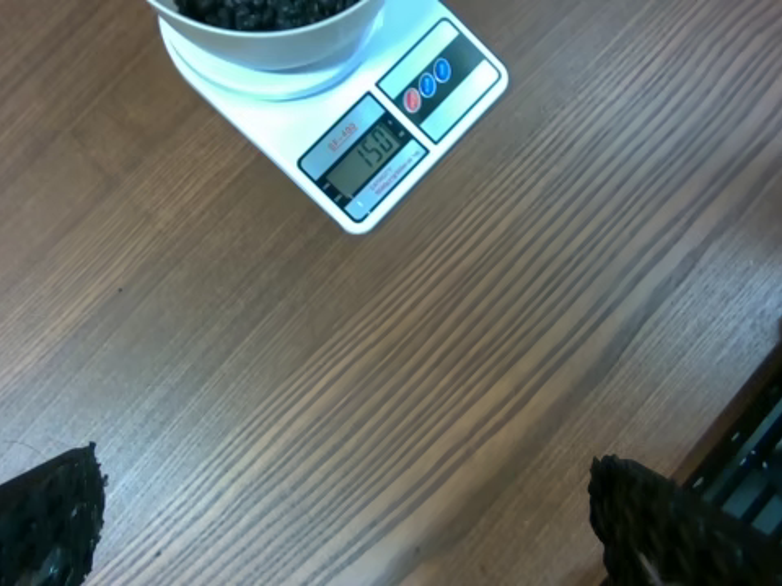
the scale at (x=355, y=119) distance along gripper axis (millimetres): 276
left/right shift for the scale (millimetres; use signs: + is right): -3
Gripper-view vertical move to the scale: up
